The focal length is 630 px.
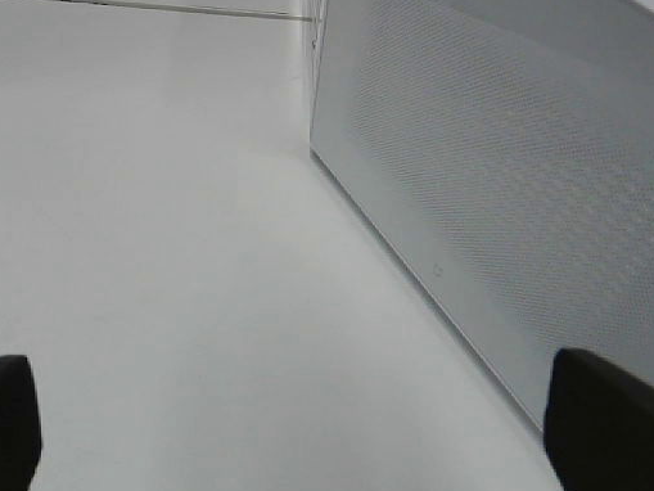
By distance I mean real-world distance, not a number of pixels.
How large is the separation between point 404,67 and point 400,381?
0.196 metres

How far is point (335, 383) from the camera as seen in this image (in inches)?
15.78

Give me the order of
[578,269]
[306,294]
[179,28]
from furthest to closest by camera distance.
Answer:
[179,28] > [306,294] > [578,269]

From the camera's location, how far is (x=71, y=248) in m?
0.449

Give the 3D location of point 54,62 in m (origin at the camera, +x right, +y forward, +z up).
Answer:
(-0.258, 0.590, 0.173)

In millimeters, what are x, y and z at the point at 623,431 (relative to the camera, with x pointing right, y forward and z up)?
(45, 101, -28)

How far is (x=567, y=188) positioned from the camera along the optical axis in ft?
1.036

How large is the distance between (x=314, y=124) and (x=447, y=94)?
0.562 ft

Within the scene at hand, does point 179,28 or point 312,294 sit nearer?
point 312,294

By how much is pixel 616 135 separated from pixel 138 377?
294 mm

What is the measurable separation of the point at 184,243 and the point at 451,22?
24.0 cm

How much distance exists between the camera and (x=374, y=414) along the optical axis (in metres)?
0.390

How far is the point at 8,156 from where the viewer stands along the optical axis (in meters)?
0.503

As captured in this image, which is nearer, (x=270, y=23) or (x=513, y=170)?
(x=513, y=170)

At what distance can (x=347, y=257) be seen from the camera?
47.0 centimetres

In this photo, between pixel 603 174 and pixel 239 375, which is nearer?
pixel 603 174

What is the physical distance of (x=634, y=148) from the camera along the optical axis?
0.277 m

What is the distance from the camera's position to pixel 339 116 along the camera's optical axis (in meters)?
0.477

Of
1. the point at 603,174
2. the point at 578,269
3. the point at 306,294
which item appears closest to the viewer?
the point at 603,174

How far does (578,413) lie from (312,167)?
1.412 ft

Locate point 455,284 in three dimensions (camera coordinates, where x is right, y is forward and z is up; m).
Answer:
(0.084, 0.421, -0.026)

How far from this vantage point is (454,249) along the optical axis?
0.410 m

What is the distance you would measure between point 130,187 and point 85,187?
3.4 centimetres
